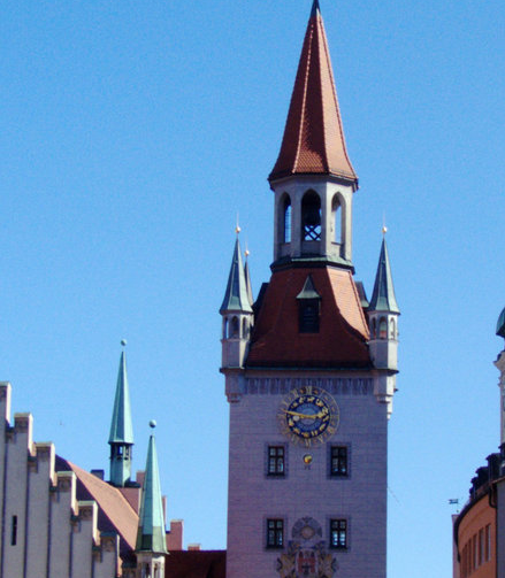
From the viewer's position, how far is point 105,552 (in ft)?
231

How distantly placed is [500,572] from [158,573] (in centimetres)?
1194

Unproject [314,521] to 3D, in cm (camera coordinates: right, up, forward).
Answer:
(241, -901, 7770)

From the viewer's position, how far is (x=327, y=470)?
78.2m

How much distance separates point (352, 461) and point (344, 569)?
13.7 ft

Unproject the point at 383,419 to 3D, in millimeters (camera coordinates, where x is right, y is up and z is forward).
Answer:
(5161, -5160, 78640)

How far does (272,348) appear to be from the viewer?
79.3m

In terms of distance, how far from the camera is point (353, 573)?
7745cm

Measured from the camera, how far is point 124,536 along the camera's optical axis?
257ft

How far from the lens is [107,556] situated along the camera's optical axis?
70.3 m

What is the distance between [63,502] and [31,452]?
6.97ft

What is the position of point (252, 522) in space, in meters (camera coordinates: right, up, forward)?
(0.01, -9.08, 78.03)

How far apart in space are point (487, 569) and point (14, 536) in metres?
17.0

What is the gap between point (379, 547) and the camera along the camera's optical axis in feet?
254

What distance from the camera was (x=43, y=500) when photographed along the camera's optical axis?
7106 cm

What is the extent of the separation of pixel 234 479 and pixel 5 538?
1101cm

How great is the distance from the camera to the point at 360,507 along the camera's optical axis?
3061 inches

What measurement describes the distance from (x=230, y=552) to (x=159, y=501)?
320 inches
